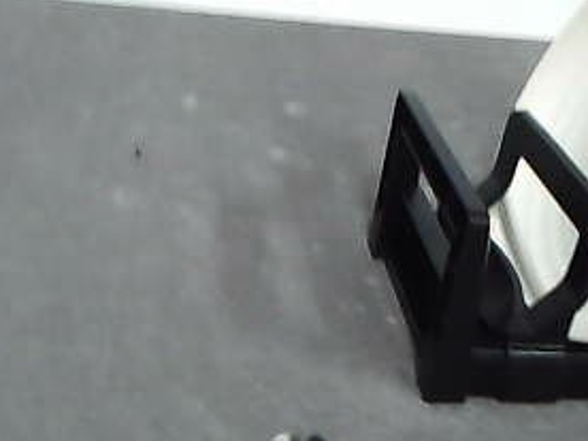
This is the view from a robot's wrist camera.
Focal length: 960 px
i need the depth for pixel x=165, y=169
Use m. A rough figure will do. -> 0.50 meters
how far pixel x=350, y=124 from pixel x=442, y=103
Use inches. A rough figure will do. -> 3 inches
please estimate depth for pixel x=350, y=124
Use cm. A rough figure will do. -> 59 centimeters
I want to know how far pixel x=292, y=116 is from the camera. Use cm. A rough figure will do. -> 59 centimeters
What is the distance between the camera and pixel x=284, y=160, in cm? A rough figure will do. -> 53 centimeters
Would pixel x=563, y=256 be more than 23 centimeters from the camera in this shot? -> yes
